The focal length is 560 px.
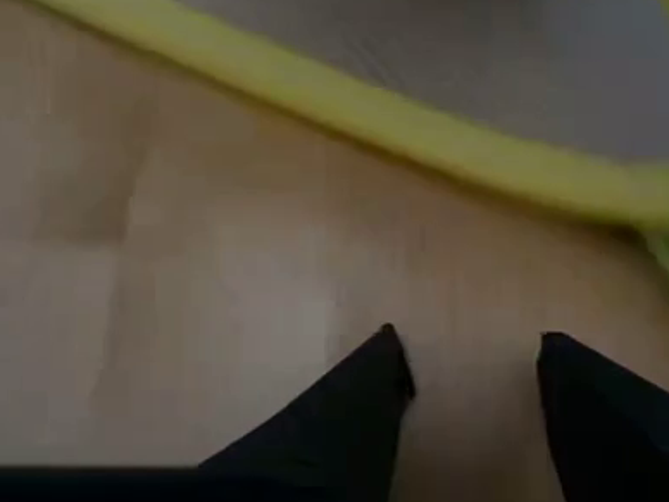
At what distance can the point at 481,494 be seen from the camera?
9.8 cm

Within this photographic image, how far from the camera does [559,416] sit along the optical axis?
88mm

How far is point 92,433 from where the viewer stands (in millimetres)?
104

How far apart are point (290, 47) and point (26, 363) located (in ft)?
0.29

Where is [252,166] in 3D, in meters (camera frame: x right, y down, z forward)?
(-0.017, -0.018, 0.126)

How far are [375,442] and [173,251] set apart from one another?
0.06 metres

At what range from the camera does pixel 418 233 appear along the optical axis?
4.65 inches

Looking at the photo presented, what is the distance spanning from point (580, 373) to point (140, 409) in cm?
7.7

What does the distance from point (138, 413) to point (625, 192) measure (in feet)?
0.34

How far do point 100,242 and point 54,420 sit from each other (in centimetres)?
3.5

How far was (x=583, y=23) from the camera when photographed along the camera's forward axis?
0.454 feet

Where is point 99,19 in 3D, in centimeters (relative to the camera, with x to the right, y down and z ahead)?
(-5.4, -5.4, 13.9)

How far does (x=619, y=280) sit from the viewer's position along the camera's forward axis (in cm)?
11.3

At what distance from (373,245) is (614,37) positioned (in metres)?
0.09

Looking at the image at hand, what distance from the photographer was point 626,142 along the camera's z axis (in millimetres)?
125

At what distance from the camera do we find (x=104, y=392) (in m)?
0.11

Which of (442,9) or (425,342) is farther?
(442,9)

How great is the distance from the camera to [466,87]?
13.2cm

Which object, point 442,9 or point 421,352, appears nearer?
point 421,352

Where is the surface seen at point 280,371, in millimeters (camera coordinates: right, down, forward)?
(-10, 23, 108)

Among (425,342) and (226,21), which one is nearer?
(425,342)
